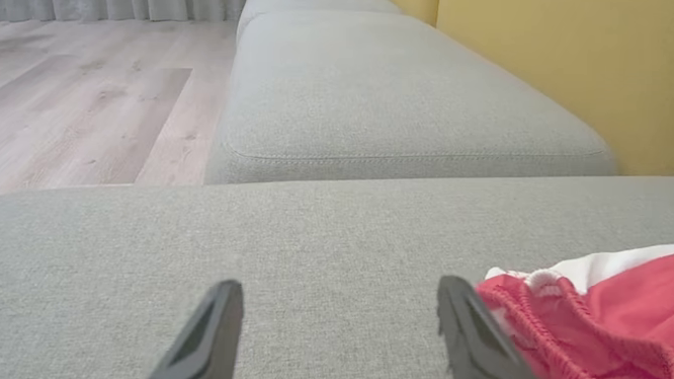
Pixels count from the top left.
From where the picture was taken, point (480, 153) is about 63.9 centimeters away.
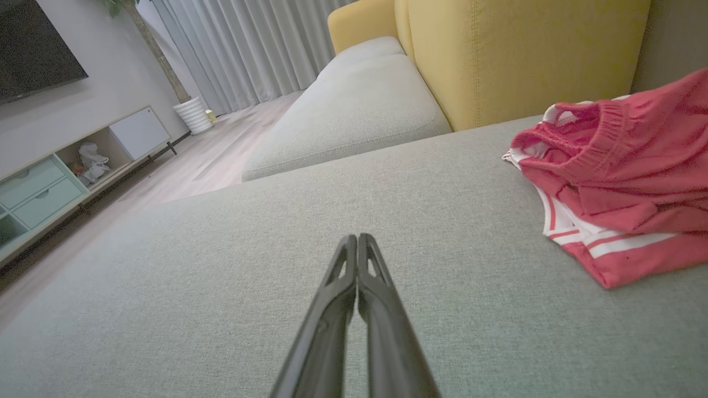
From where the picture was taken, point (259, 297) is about 26.5 centimeters away.
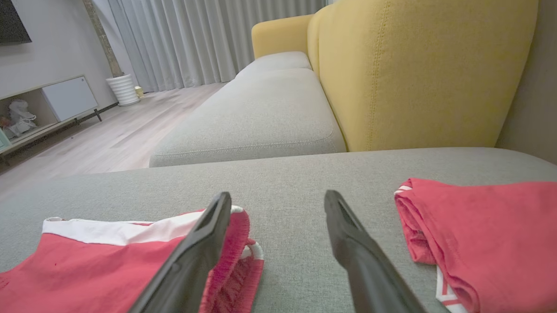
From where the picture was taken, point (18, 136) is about 186.8 centimeters away.
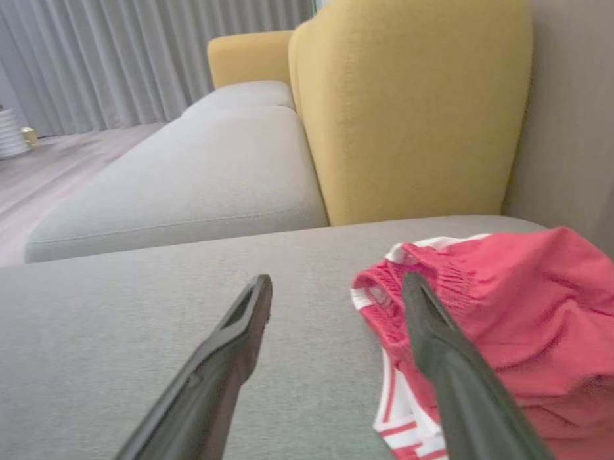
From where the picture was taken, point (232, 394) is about 7.4 centimeters away.
